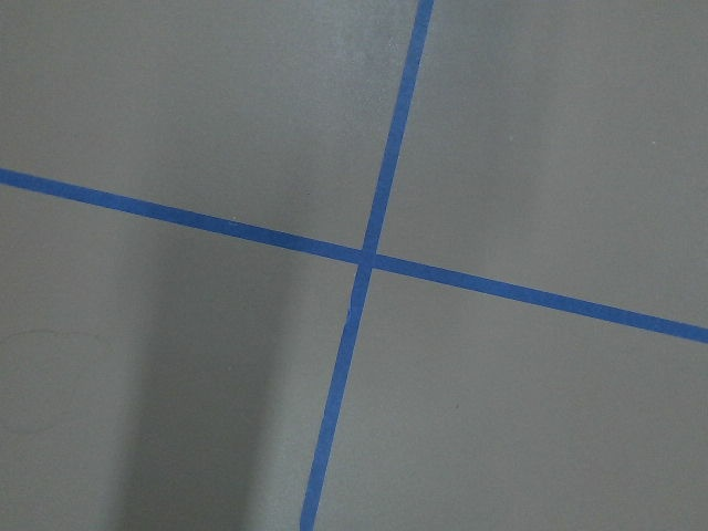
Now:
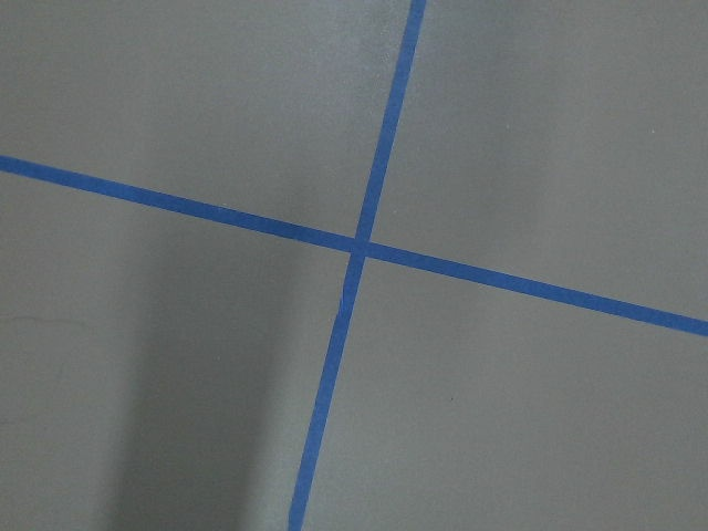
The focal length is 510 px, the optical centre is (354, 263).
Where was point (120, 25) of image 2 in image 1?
[128, 42]
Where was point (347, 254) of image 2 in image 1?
[355, 266]
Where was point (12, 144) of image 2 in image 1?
[23, 160]
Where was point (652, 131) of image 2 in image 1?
[651, 142]
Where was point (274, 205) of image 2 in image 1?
[283, 218]
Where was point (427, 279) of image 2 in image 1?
[433, 289]
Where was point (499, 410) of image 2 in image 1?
[503, 417]
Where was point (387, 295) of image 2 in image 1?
[394, 306]
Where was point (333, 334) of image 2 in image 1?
[341, 344]
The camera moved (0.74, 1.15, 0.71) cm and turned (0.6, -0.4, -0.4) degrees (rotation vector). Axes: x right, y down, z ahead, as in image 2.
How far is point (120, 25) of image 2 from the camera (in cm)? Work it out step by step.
In image 1: (128, 42)
Lens distortion: small
With the camera's turn undone = (128, 42) rotated by (-0.6, 0.4, 0.4) degrees = (135, 47)
Disparity in y = 47 - 25 = 22 px
Pixels from centre = 47 - 263 = -216 px
Depth = (focal length · move down - pixels from centre · move ahead) / disparity = (510 · 1.15 - (-216) · 0.71) / 22 = (586.5 - (-153.36)) / 22 = 739.86 / 22 = 33.6 cm
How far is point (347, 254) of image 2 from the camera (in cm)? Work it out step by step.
In image 1: (355, 266)
Lens distortion: small
With the camera's turn undone = (355, 266) rotated by (-0.6, 0.4, 0.4) degrees = (359, 271)
Disparity in y = 271 - 254 = 17 px
Pixels from centre = 271 - 263 = 8 px
Depth = (focal length · move down - pixels from centre · move ahead) / disparity = (510 · 1.15 - 8 · 0.71) / 17 = (586.5 - 5.68) / 17 = 580.82 / 17 = 34.2 cm
